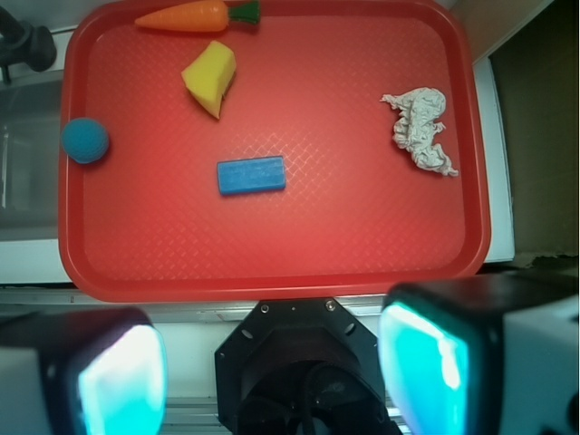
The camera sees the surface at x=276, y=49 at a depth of 30.4 cm.
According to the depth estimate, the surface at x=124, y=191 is 29.2 cm from the camera.
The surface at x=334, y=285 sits 27.4 cm from the camera.
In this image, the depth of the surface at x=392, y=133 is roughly 30.1 cm.
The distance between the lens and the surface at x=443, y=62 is 30.9 cm.
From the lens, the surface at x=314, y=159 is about 29.7 cm away.
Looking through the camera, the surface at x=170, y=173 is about 29.4 cm away.
